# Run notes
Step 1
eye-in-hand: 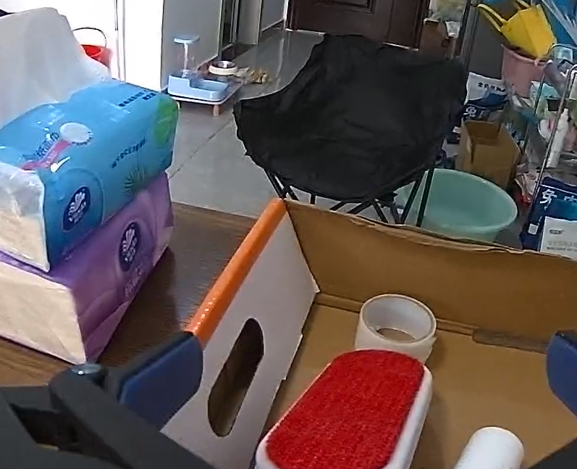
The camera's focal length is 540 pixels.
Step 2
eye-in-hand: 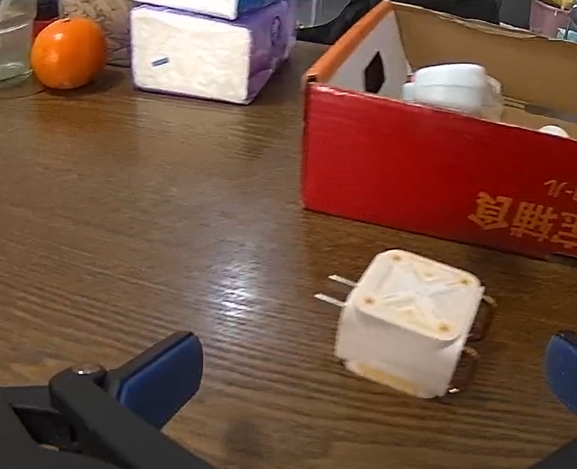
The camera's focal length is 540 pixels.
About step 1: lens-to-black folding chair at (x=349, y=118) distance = 151.8 centimetres
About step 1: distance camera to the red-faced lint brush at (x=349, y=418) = 20.9 centimetres
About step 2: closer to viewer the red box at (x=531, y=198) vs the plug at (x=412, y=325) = the plug
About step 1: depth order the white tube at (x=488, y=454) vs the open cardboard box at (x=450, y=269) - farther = the open cardboard box
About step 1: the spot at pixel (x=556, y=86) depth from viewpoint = 166.8 centimetres
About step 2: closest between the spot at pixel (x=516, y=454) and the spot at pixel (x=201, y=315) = the spot at pixel (x=516, y=454)
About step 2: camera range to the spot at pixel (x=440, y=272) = 19.6 centimetres
